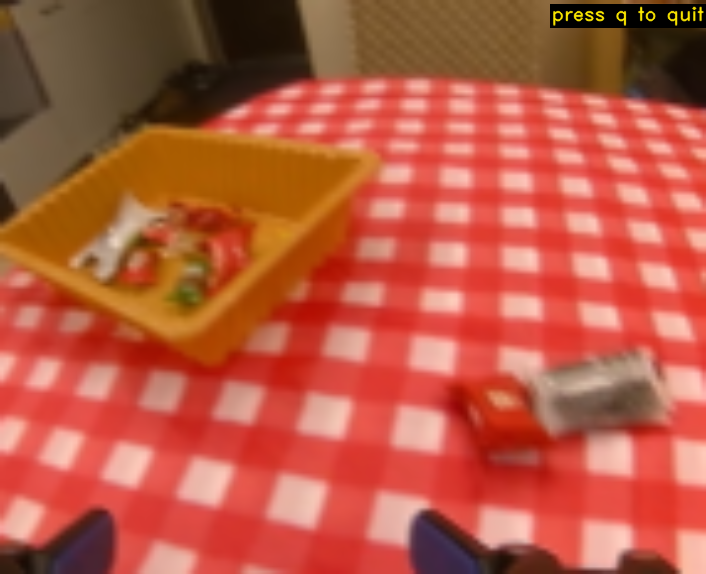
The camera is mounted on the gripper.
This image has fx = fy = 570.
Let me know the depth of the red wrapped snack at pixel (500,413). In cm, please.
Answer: 28 cm
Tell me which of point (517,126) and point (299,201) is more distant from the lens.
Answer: point (517,126)
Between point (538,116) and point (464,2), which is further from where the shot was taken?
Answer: point (464,2)
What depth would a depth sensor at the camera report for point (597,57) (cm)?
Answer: 109 cm
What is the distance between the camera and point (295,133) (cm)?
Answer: 62 cm
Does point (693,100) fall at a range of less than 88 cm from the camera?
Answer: no
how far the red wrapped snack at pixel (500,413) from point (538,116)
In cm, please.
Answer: 43 cm
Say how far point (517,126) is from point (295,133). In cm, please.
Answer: 24 cm
